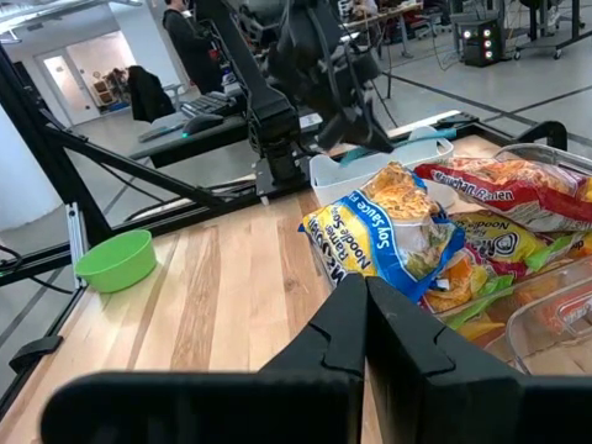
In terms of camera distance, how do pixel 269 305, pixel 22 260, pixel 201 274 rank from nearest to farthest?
pixel 269 305 → pixel 201 274 → pixel 22 260

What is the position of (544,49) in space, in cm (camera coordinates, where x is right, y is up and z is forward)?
(275.7, 191.1, 421.0)

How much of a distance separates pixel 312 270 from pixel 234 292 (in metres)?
0.10

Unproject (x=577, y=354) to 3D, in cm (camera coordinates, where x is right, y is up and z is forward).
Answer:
(22.3, -10.5, 29.6)

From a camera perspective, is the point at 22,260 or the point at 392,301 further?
the point at 22,260

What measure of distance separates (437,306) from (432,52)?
6.27 meters

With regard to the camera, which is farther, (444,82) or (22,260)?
(444,82)

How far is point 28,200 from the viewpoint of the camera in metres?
3.91

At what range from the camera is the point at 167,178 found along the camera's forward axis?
0.75 m

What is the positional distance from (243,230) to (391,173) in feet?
1.30

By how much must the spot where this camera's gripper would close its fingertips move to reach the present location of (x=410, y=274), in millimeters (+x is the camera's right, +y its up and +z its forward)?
(59, -17, 161)

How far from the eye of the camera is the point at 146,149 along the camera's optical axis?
1.22 meters

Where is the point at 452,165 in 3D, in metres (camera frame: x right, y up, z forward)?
(0.133, 0.048, 0.332)

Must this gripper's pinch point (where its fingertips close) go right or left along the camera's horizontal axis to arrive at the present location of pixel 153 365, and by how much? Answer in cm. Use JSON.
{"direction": "left", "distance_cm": 17.3}

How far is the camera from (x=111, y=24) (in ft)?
15.78

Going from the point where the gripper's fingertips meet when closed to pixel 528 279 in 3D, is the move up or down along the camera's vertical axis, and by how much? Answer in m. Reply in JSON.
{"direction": "down", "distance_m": 0.023}

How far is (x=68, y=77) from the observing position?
488.6 cm

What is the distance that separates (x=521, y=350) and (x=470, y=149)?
0.46m

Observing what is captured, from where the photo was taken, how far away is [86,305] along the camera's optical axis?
2.023 ft

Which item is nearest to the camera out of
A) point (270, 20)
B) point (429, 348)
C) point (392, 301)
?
point (429, 348)

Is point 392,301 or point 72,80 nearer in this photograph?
point 392,301

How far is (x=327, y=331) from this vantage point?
71 mm

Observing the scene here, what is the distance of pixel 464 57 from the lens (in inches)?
193.30

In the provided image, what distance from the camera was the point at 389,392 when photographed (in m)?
0.07

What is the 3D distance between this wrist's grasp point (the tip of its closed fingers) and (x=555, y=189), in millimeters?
229

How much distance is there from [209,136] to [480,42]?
458.2 centimetres

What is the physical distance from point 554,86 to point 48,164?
3.92 metres
